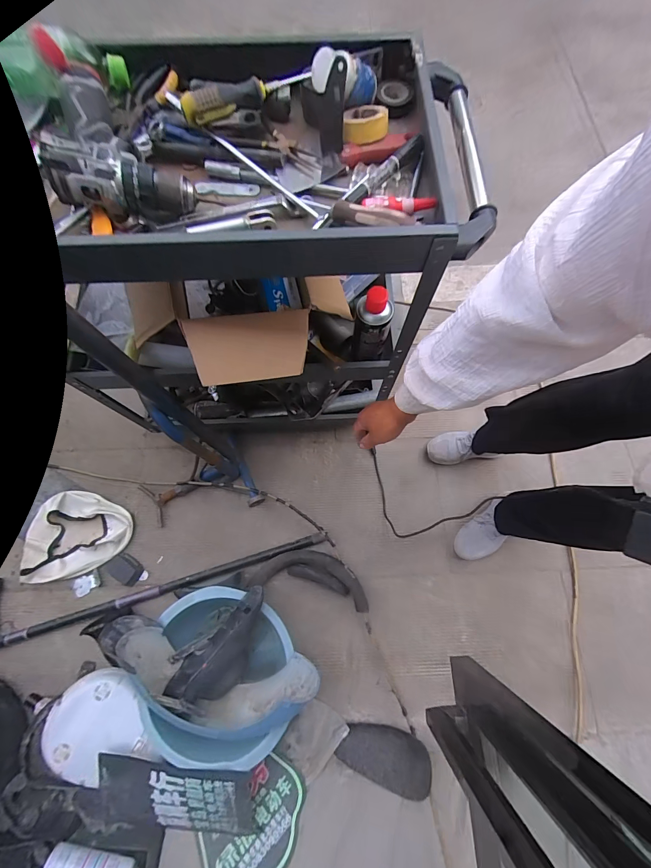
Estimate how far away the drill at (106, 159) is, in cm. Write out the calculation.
Edges: (62, 75), (187, 215)
Actual span parallel to the image plane ≈ 24.1 cm
Span in pixels = sqrt((187 - 62)^2 + (215 - 75)^2) = 188 px
Focal length ≈ 340 px
Distance from the camera = focal length * actual span / span in pixels = 340 * 24.1 / 188 = 43.6 cm
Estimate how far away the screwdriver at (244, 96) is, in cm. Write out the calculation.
Edges: (180, 112), (310, 72)
Actual span parallel to the image plane ≈ 17.9 cm
Span in pixels = sqrt((310 - 180)^2 + (112 - 72)^2) = 136 px
Distance from the camera = focal length * actual span / span in pixels = 340 * 17.9 / 136 = 44.7 cm
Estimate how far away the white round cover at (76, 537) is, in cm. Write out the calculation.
Edges: (24, 537), (132, 537)
Actual span parallel to the image plane ≈ 30.6 cm
Span in pixels = 132 - 24 = 108 px
Distance from the camera = focal length * actual span / span in pixels = 340 * 30.6 / 108 = 96.3 cm
